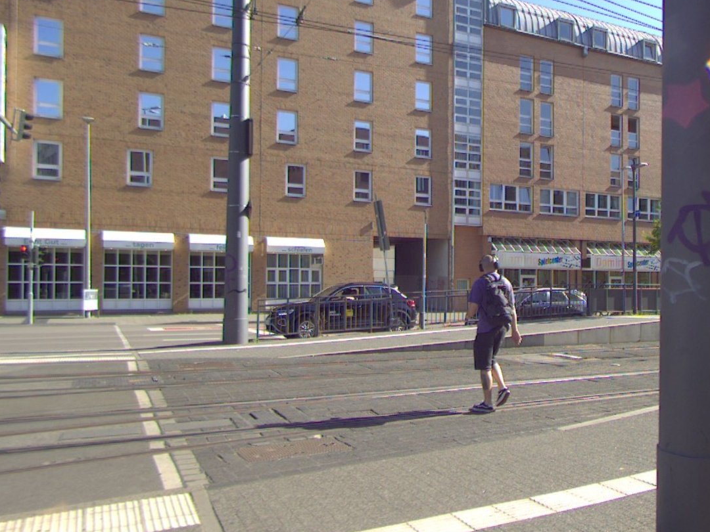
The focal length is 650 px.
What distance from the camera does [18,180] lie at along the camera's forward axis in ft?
104

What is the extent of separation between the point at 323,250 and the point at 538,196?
15.5 metres

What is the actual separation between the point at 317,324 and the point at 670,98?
13498mm

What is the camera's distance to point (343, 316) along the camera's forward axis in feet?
54.0

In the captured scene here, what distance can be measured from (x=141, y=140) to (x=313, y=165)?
8.61 metres

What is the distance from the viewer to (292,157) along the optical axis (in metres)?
36.2

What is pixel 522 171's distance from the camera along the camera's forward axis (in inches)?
1719

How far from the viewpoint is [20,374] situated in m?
10.4

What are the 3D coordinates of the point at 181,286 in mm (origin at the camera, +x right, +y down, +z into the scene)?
(-8580, 997, 34111)

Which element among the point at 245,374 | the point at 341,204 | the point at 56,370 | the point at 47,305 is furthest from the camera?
the point at 341,204

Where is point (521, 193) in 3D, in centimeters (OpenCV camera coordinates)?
(1103, -461, 4173)

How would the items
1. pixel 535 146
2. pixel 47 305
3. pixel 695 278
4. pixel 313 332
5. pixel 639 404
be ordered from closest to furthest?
pixel 695 278 → pixel 639 404 → pixel 313 332 → pixel 47 305 → pixel 535 146

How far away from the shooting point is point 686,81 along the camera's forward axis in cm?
307

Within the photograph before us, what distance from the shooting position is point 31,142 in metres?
32.2

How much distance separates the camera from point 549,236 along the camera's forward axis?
43.1 meters

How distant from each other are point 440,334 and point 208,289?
2397 cm

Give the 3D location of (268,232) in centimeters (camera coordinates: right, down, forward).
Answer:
(-450, -170, 3568)

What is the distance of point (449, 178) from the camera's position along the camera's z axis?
130 ft

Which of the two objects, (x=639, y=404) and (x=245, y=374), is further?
(x=245, y=374)

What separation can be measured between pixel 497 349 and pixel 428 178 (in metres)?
32.6

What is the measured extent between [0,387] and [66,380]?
35.2 inches

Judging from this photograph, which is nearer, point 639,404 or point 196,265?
point 639,404

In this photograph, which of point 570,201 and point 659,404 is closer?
point 659,404
